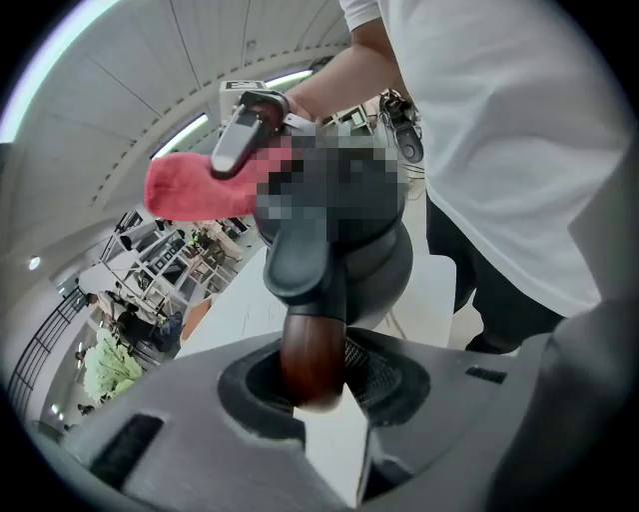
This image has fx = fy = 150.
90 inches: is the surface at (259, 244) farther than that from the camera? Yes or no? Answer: Yes.
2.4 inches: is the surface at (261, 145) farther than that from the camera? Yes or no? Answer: Yes.
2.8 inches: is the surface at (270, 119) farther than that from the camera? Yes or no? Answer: Yes.
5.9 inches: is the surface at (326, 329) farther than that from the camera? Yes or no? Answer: No.
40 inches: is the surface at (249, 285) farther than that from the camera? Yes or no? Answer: No.
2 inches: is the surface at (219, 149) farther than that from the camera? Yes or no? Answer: Yes.
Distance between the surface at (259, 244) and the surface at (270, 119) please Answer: 126.3 inches.
